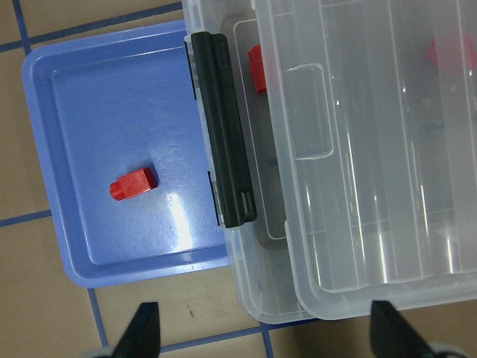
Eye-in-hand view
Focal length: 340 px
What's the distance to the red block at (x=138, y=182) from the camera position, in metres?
around 0.470 m

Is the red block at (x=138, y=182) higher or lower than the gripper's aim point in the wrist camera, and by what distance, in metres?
0.022 m up

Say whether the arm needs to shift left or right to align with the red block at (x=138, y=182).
left

